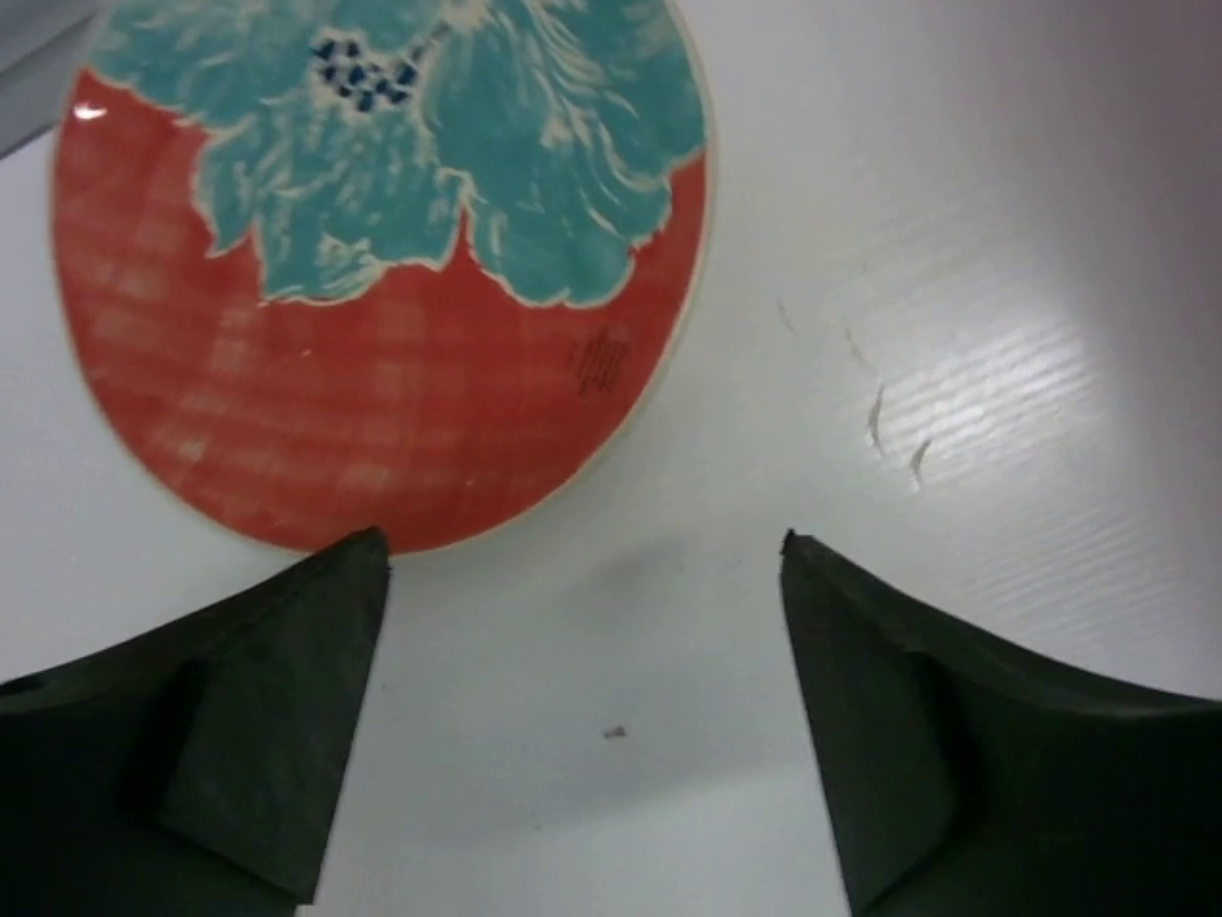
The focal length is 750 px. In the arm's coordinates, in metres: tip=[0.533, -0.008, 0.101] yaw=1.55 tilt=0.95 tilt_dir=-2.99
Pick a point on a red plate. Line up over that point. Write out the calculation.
Red plate: pixel (382, 383)
Spot straight below the gripper: (659, 534)
Gap right in the picture ~ -0.085 m
Gap up in the picture ~ 0.049 m
Picture right, in the arm's axes = (cos(yaw), sin(yaw)) = (cos(1.55), sin(1.55)) = (0.021, 1.000)
Picture up, in the arm's axes = (-sin(yaw), cos(yaw)) = (-1.000, 0.021)
Move = gap right * picture right + gap up * picture up = -0.085 * (0.021, 1.000) + 0.049 * (-1.000, 0.021) = (-0.051, -0.084) m
Goal = tip + move = (0.533, -0.008) + (-0.051, -0.084) = (0.482, -0.092) m
Distance to move = sqrt((-0.051)**2 + (-0.084)**2) = 0.098 m
Lined up to begin with (within 0.02 m)? 0.098 >= 0.02, so no
